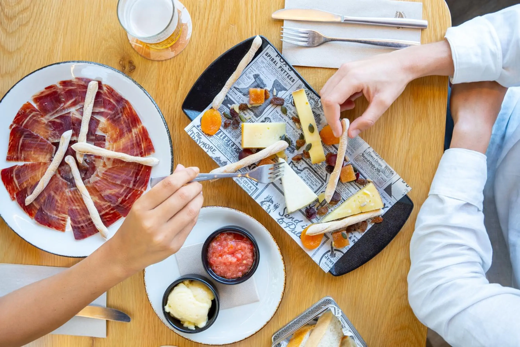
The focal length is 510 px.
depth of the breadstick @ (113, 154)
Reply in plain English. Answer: Somewhere near 71.4 cm.
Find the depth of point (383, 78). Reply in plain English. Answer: I'd say 69.7 cm.
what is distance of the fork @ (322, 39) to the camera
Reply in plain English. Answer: Around 72.2 cm.
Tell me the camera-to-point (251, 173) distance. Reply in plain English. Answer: It's roughly 70.8 cm from the lens.
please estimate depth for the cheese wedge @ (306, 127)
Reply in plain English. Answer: Approximately 72.8 cm.
